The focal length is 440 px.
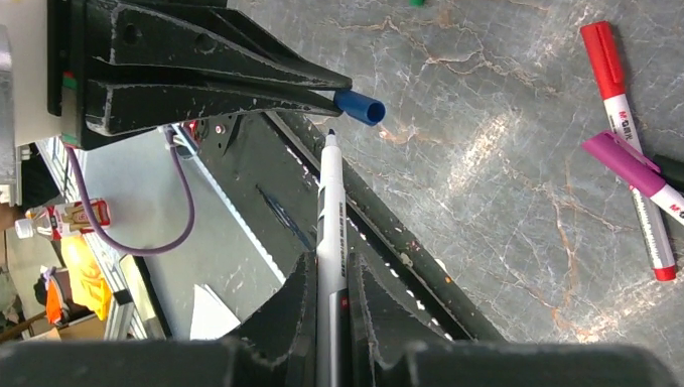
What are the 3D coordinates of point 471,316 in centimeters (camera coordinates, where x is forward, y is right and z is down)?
(33.6, 10.2, 9.7)

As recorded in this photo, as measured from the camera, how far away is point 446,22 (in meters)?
0.293

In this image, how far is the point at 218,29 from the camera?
0.221 m

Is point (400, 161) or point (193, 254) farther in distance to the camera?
point (193, 254)

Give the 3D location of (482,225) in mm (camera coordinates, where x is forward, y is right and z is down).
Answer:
(298, 96, 22)

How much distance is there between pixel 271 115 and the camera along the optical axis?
43.6 cm

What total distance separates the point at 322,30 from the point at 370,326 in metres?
0.333

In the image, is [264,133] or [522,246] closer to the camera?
[522,246]

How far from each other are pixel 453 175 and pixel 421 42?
0.096 metres

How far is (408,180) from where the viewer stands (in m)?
0.334

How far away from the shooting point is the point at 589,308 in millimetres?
259

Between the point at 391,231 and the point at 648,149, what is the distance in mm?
197

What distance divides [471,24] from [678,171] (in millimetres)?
145

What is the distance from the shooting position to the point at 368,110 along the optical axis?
20.8 cm

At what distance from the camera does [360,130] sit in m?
0.359

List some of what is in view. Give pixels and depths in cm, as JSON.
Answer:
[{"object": "cap", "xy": [360, 107], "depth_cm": 21.2}, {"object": "white marker", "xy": [328, 200], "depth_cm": 15.6}]

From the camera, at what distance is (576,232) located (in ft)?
0.846

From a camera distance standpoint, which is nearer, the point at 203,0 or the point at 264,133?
the point at 203,0
